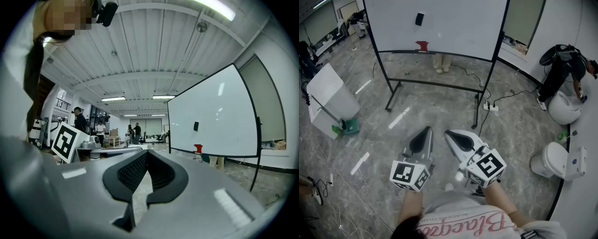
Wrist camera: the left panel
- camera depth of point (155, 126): 3.859 m
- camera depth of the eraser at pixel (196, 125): 0.715 m
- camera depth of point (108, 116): 3.960 m
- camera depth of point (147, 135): 3.837 m
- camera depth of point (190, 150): 0.771 m
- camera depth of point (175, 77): 1.712 m
